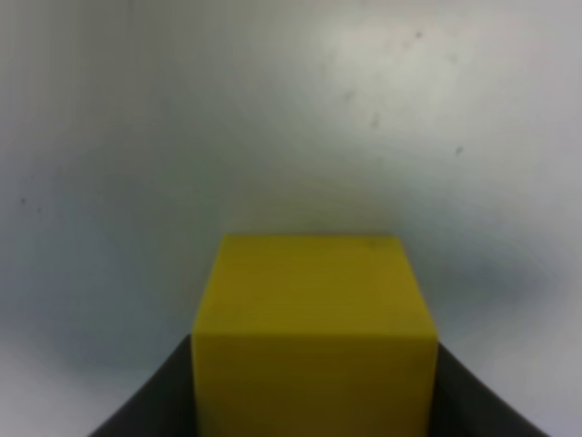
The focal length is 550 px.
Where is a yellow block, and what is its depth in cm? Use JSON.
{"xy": [314, 339], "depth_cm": 9.4}
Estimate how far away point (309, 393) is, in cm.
9.6
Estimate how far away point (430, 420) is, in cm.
9.8
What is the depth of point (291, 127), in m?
0.123
